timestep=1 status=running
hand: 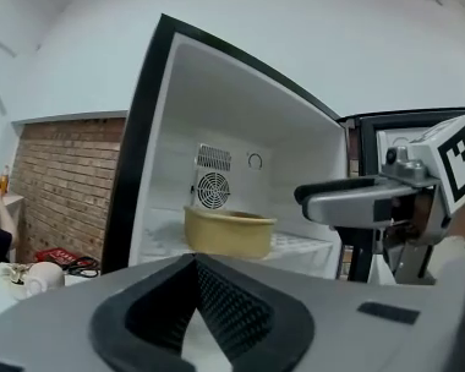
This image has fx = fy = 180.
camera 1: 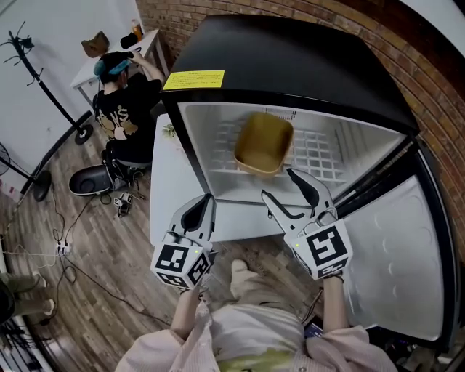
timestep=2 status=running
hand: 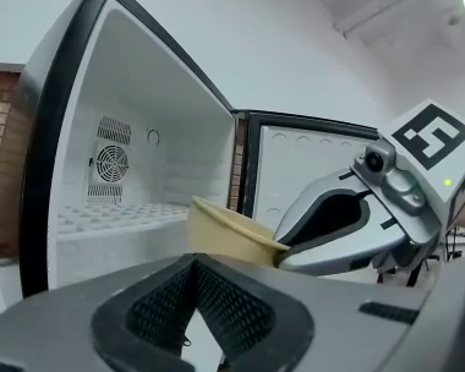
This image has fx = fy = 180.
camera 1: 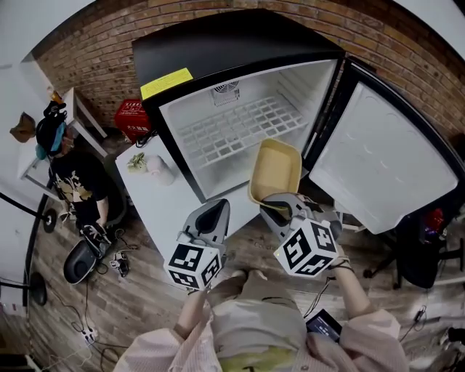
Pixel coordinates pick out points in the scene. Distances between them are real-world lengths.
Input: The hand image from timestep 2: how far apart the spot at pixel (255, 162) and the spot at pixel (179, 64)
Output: 10.9 inches
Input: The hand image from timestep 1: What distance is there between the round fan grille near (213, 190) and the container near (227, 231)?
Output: 8.4 inches
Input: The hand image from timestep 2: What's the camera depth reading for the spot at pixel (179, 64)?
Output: 8.4 inches
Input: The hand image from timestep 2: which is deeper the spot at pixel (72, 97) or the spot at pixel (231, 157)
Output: the spot at pixel (231, 157)
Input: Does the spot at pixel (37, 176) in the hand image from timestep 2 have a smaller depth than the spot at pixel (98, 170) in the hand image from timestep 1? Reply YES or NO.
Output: YES
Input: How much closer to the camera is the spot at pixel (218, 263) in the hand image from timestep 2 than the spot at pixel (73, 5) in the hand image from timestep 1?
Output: 35.7 inches
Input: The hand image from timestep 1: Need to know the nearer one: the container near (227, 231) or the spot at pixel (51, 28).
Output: the container near (227, 231)
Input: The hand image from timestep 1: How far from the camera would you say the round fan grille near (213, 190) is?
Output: 16.3 inches
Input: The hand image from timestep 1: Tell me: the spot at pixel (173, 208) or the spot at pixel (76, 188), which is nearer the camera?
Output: the spot at pixel (173, 208)
